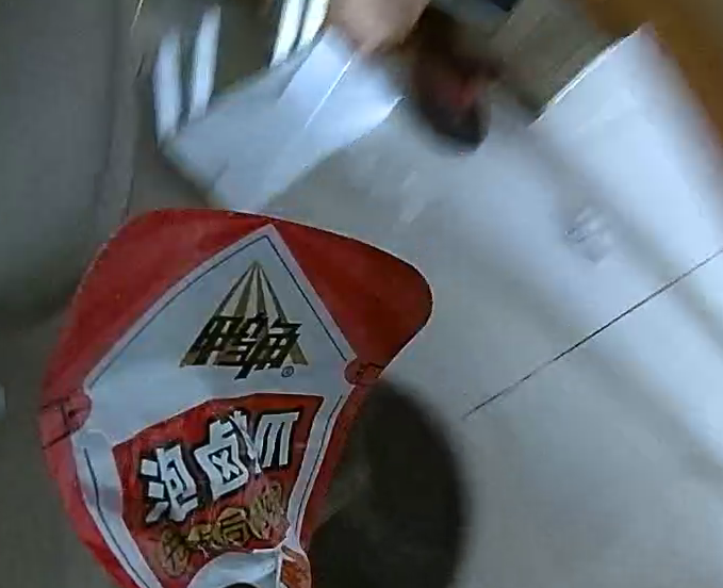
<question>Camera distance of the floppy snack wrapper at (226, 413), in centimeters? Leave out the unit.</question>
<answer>9.9</answer>
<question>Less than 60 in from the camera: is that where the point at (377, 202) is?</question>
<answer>Yes.</answer>
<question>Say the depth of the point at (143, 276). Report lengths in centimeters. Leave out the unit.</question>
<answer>9.6</answer>
